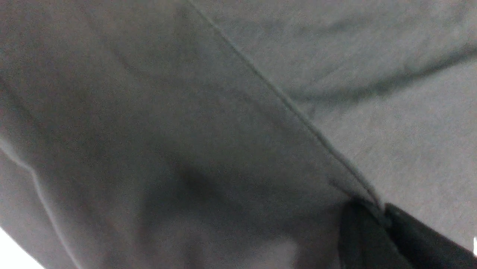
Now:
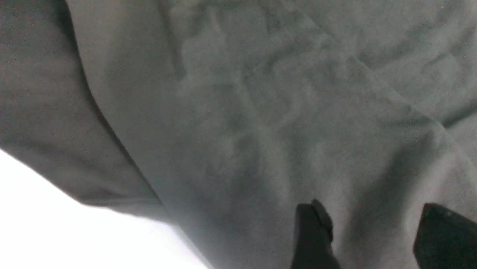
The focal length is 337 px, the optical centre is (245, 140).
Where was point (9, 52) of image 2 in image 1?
out of view
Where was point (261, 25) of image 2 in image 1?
out of view
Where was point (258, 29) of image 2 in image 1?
out of view
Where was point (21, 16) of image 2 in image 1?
out of view
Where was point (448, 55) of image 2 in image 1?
out of view
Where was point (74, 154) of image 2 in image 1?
out of view
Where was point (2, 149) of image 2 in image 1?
out of view
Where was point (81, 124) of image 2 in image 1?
out of view
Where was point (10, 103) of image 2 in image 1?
out of view
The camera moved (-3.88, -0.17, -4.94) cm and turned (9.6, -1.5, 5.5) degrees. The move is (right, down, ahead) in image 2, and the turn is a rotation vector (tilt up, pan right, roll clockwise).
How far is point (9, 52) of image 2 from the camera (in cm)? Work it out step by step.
Same point in image 1: out of view, so can't triangulate
Depth by eye ≈ 22.1 cm
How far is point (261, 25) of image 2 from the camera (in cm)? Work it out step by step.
Same point in image 1: out of view, so can't triangulate
Depth by eye ≈ 23.5 cm
